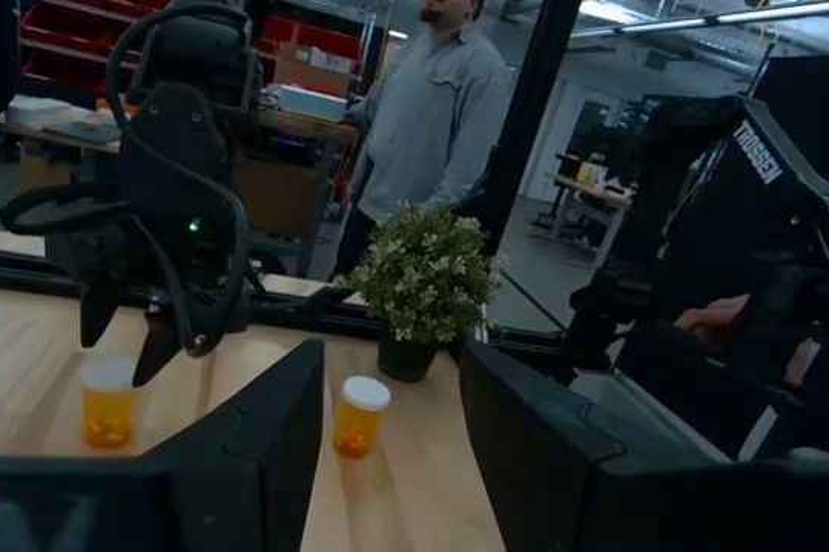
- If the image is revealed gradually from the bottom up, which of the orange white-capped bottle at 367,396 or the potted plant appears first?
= the orange white-capped bottle
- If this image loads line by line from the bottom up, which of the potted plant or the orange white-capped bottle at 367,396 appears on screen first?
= the orange white-capped bottle
